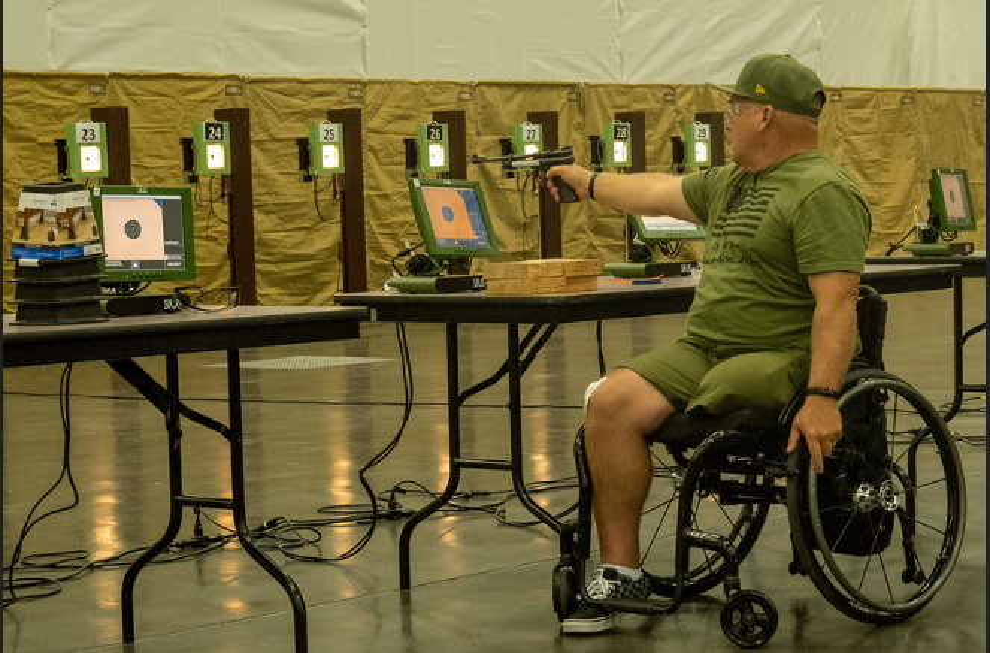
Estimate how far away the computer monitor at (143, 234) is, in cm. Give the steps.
Opposite edges: (98, 231), (194, 231)
Actual size ≈ 26.2 cm
Size in the image = 194 − 98 = 96 px
Focal length ≈ 2780 px
Distance = focal length × actual size ÷ size in the image = 2780 × 26.2 ÷ 96 = 758.7 cm
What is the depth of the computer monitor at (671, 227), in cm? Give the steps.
Opposite edges: (631, 229), (706, 231)
Actual size ≈ 28.7 cm
Size in the image = √((706 − 631)² + (231 − 229)²) = 75 px
Distance = focal length × actual size ÷ size in the image = 2780 × 28.7 ÷ 75 = 1063.8 cm
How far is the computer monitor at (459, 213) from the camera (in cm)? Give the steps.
Opposite edges: (409, 180), (498, 254)
Actual size ≈ 36.8 cm
Size in the image = √((498 − 409)² + (254 − 180)²) = 116 px
Distance = focal length × actual size ÷ size in the image = 2780 × 36.8 ÷ 116 = 881.9 cm
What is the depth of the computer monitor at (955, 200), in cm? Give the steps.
Opposite edges: (945, 168), (955, 232)
Actual size ≈ 30.8 cm
Size in the image = √((955 − 945)² + (232 − 168)²) = 65 px
Distance = focal length × actual size ÷ size in the image = 2780 × 30.8 ÷ 65 = 1317.3 cm
